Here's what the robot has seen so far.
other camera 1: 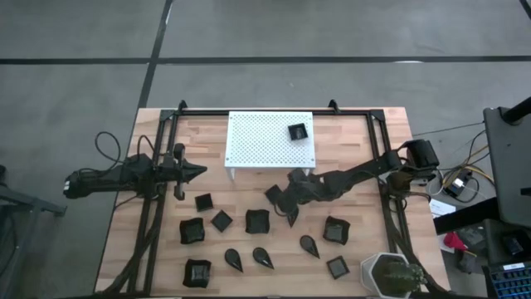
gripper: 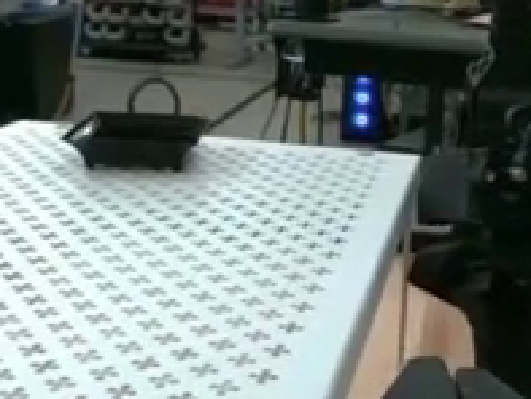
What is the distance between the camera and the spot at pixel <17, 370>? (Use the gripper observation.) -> 0.227 m
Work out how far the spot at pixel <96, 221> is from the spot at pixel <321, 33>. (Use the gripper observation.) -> 0.809 m
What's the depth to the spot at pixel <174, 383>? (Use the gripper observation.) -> 0.221 m
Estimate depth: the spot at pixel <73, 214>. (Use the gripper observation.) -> 0.347 m
